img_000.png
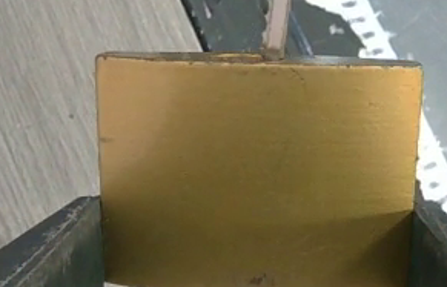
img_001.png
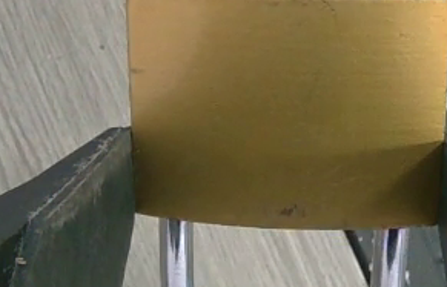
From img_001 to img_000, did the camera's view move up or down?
up
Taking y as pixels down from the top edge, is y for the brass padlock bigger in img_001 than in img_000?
no
